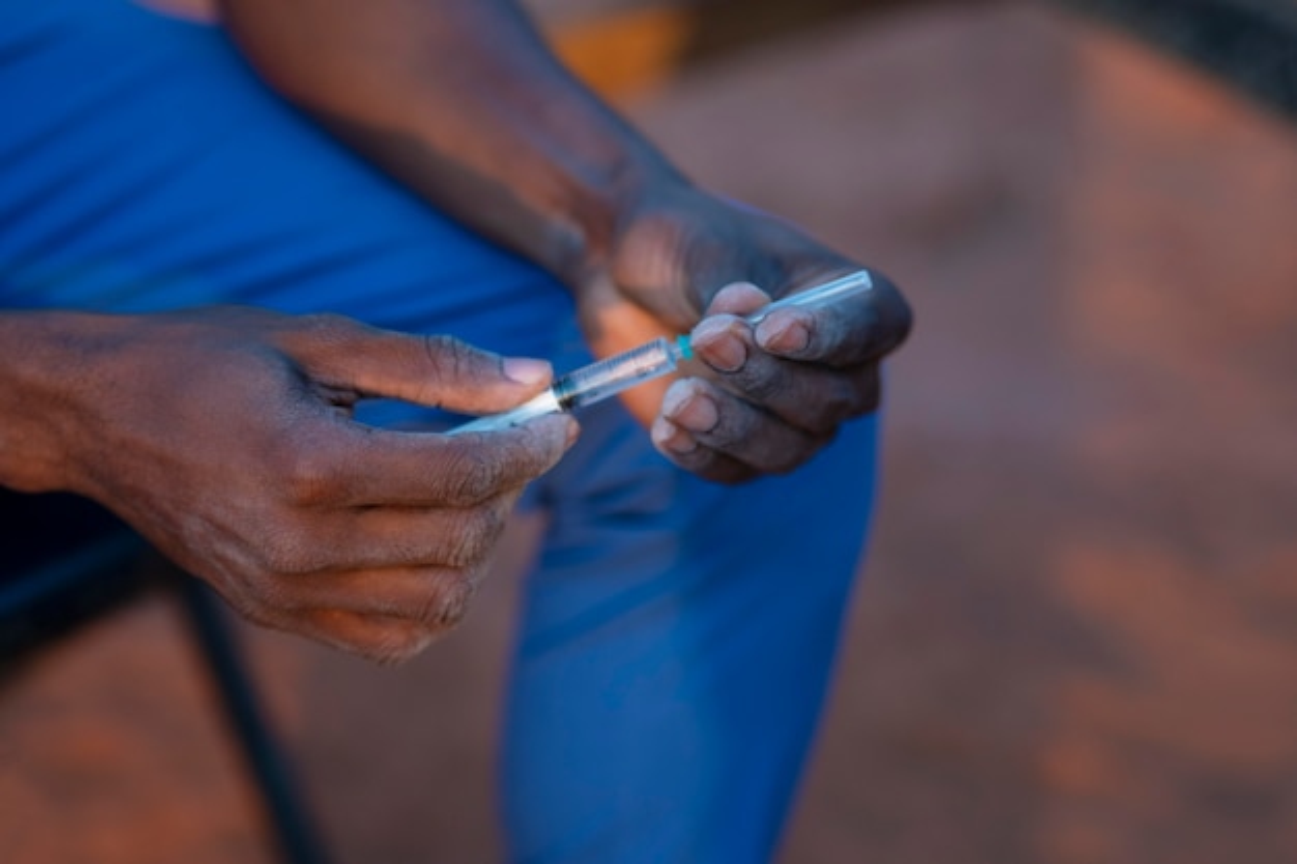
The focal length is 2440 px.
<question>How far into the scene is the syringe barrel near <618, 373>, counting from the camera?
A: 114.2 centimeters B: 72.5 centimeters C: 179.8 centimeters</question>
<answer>B: 72.5 centimeters</answer>
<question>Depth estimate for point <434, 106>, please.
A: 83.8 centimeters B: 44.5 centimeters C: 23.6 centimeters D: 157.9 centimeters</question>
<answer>A: 83.8 centimeters</answer>
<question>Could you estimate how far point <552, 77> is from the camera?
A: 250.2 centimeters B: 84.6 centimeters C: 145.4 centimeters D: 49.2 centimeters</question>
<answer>B: 84.6 centimeters</answer>
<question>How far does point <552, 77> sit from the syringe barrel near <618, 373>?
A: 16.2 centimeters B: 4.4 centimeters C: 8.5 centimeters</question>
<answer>A: 16.2 centimeters</answer>
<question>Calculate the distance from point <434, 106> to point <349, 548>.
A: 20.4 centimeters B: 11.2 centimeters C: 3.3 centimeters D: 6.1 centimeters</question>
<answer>A: 20.4 centimeters</answer>
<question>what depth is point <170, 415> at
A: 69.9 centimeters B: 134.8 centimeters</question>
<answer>A: 69.9 centimeters</answer>
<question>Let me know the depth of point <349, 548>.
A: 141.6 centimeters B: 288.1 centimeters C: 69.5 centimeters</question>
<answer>C: 69.5 centimeters</answer>
